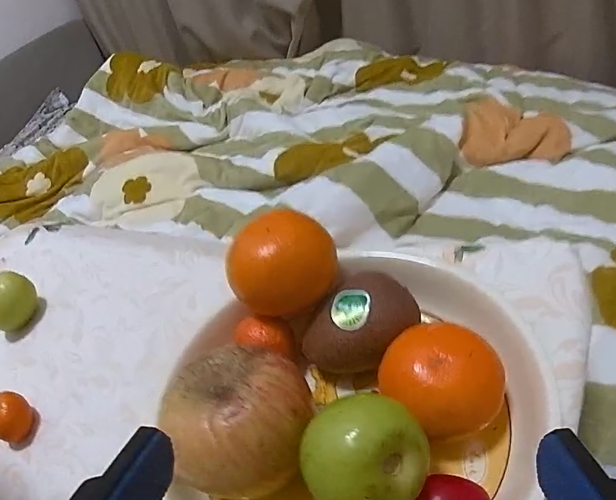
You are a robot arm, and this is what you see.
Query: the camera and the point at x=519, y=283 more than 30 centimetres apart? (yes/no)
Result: no
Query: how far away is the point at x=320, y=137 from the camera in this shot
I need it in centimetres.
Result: 85 centimetres
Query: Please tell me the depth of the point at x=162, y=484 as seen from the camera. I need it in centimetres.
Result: 9 centimetres
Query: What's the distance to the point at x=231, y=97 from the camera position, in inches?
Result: 40 inches
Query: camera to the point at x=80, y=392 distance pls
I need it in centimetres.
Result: 27 centimetres
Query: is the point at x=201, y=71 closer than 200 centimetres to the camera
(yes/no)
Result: yes
